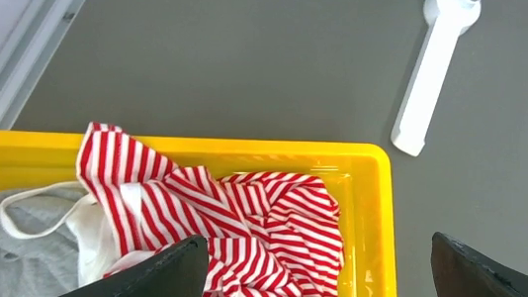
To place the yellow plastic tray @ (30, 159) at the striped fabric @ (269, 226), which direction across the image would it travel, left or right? right
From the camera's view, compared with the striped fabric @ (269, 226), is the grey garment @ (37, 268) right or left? left
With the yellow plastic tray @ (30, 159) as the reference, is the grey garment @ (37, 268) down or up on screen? down
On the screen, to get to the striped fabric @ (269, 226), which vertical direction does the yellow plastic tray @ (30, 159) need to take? down
